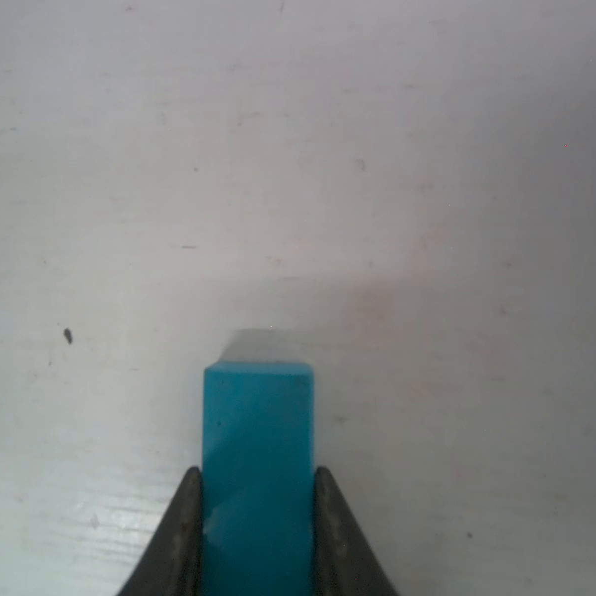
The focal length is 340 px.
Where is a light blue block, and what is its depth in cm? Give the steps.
Location: (260, 398)
Edges: (203, 478), (313, 479)
Apparent size = sqrt((313 - 203)^2 + (479 - 478)^2) = 110 px
Physical size ≈ 2.7 cm
Depth = focal length * physical size / apparent size = 340 * 2.7 / 110 = 8.3 cm
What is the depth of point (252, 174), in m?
0.103
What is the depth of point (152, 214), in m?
0.104
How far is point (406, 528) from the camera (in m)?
0.095
